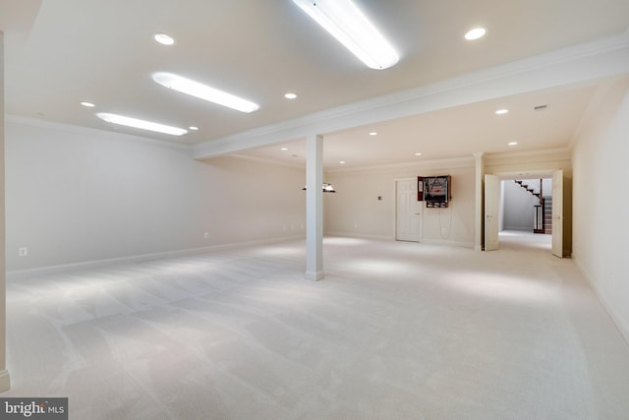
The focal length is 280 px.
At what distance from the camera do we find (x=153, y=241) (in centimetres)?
637

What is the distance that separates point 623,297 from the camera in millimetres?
2715

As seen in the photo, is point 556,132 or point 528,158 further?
point 528,158

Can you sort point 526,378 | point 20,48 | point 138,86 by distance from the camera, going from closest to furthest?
point 526,378
point 20,48
point 138,86

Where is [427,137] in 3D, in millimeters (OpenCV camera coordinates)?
(2327, -1504, 5801)

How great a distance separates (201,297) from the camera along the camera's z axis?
3717mm

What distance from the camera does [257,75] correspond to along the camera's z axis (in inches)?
125

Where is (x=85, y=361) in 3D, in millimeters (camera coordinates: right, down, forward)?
(-1799, 1187, 2199)

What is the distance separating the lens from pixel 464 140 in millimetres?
6051

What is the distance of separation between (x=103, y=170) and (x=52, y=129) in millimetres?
1003

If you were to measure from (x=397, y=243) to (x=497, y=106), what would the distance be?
5.65 metres

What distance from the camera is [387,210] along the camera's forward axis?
32.4 feet

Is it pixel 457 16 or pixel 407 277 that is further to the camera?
pixel 407 277

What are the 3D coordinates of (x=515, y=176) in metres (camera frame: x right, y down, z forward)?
(6.72, -1.12, 9.38)

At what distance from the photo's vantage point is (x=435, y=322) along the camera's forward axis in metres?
2.91

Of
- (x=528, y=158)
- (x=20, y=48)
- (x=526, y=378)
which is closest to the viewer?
(x=526, y=378)

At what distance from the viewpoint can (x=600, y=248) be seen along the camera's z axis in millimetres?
3662

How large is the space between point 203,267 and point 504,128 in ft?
20.5

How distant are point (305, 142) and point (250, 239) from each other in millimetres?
3710

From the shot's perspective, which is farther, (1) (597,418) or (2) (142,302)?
(2) (142,302)

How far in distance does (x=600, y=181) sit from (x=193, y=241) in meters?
7.70

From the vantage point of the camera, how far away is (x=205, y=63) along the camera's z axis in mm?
2916

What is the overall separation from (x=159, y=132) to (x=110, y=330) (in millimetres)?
4101
